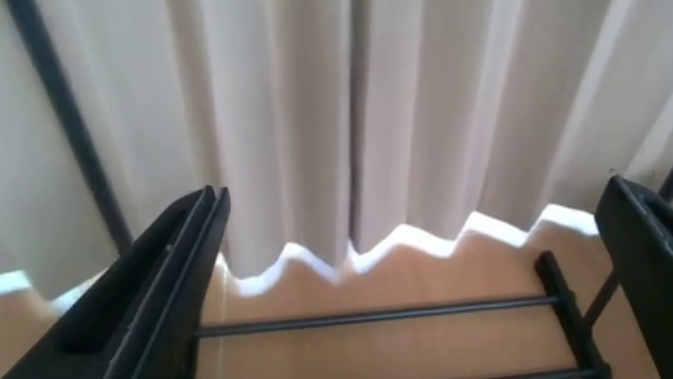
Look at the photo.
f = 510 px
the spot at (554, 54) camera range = 86.8 cm
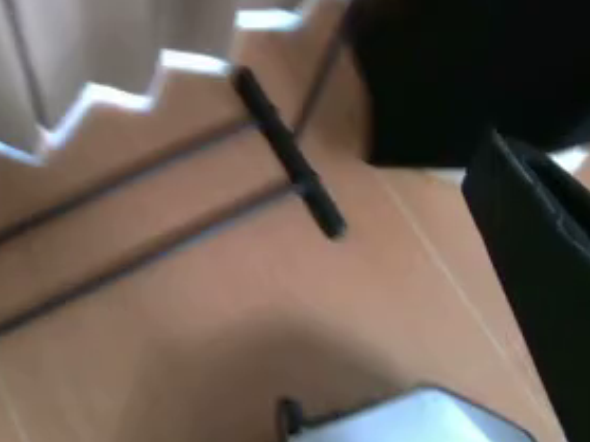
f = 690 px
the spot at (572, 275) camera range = 18.1 cm
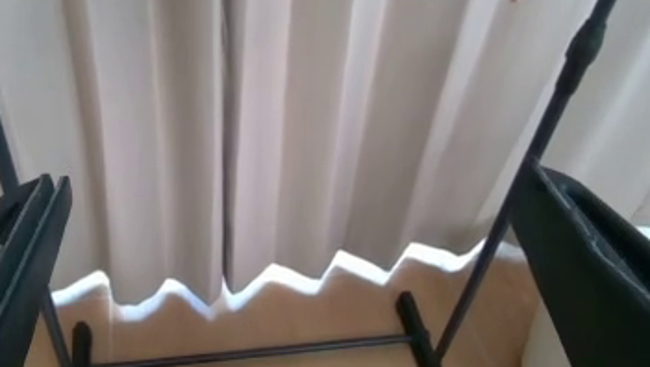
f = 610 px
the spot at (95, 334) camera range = 133.4 cm
